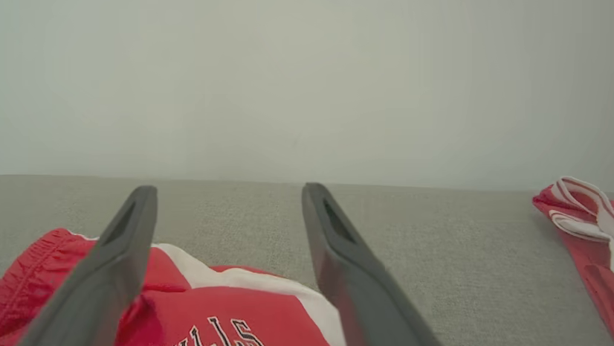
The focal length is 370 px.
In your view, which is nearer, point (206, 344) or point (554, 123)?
point (206, 344)

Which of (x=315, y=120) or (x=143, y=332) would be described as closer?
(x=143, y=332)

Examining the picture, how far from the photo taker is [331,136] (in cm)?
56.6

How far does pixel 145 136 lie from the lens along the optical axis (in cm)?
60.3

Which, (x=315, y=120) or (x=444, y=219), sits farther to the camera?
(x=315, y=120)

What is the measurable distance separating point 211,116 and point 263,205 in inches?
10.00

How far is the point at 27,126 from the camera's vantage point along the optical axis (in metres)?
0.627

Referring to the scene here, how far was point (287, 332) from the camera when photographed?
0.189m

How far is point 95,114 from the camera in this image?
59.9 cm

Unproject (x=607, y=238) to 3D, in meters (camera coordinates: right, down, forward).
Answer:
(0.209, 0.046, 0.282)

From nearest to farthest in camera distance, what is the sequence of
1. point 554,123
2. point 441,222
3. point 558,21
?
1. point 441,222
2. point 558,21
3. point 554,123

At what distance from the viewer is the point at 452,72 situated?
0.514 metres

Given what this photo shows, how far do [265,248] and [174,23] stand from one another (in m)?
0.398

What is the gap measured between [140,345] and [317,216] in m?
0.140

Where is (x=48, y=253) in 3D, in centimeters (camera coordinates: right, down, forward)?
(-17.1, 5.3, 21.2)

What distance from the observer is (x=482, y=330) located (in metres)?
0.240

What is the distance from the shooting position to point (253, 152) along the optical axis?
23.23 inches

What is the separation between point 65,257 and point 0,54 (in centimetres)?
61.4

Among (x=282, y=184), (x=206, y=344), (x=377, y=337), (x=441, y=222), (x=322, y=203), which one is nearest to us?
(x=377, y=337)

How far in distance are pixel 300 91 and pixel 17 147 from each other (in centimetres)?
59.4

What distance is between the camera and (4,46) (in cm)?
57.1

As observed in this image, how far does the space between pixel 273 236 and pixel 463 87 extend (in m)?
0.347

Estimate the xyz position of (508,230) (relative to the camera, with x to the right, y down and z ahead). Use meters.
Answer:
(0.173, 0.050, 0.345)
